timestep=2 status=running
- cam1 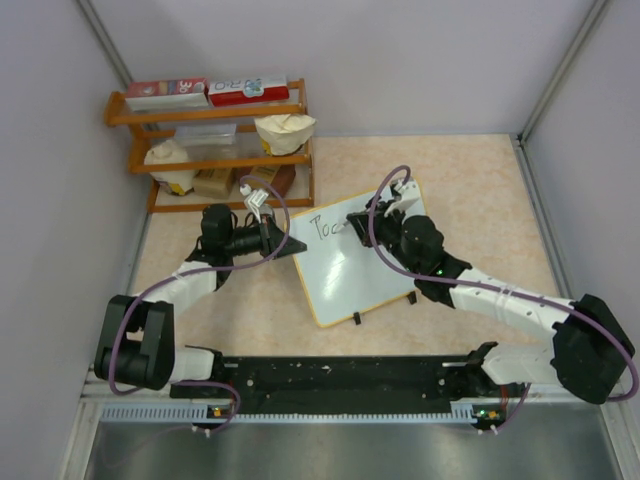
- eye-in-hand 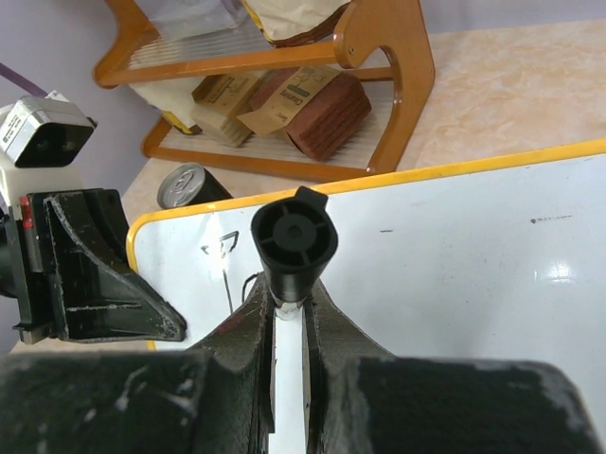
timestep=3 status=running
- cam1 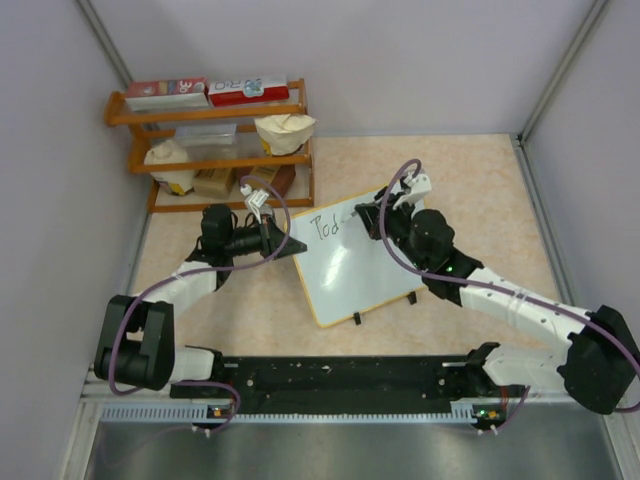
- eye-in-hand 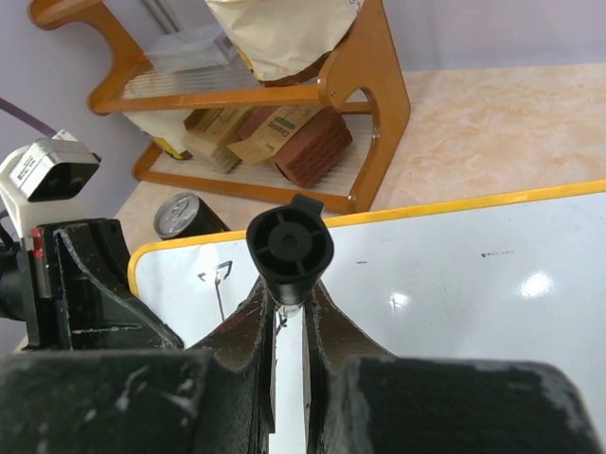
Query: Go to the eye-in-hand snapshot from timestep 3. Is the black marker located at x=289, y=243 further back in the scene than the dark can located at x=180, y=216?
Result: no
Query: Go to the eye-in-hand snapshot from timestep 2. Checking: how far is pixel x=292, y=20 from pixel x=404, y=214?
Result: 245 millimetres
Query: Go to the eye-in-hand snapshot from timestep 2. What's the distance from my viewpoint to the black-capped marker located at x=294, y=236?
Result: 73 millimetres
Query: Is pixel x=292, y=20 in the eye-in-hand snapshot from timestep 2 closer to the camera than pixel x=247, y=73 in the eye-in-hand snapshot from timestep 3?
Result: yes
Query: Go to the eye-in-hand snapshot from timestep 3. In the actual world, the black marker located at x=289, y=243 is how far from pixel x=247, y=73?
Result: 444 millimetres
